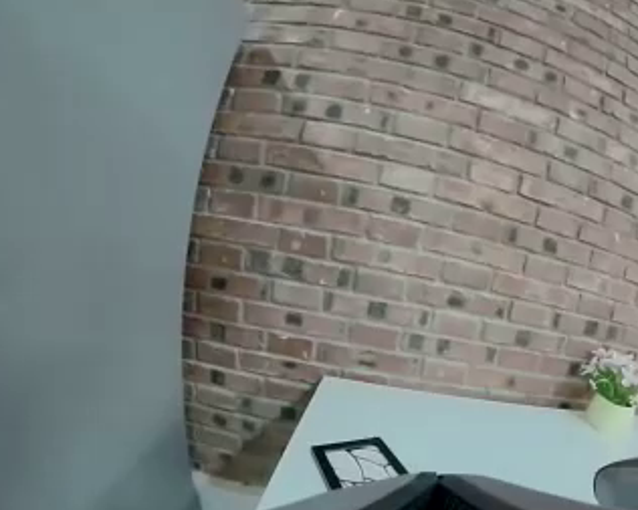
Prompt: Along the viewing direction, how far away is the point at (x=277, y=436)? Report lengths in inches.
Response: 27 inches

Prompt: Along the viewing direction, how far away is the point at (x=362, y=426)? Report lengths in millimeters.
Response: 457 millimeters

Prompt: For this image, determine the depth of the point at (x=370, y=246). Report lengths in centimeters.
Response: 65 centimeters

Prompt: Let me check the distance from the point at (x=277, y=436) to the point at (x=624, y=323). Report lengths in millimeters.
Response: 960 millimeters

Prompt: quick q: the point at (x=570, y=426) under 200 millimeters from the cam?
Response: no

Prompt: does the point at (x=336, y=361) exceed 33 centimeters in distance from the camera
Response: yes

